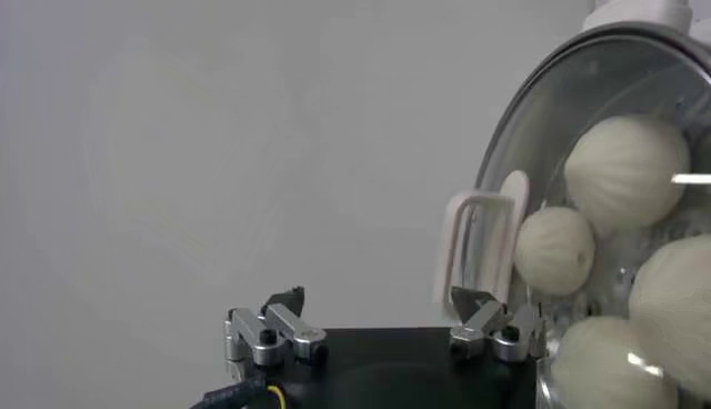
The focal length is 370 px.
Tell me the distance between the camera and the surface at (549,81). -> approx. 11.4 inches
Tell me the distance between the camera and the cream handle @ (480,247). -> approx. 14.3 inches
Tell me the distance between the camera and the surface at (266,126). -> approx. 22.7 inches
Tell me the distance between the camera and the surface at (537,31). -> approx. 22.8 inches
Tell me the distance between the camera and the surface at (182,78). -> approx. 22.3 inches
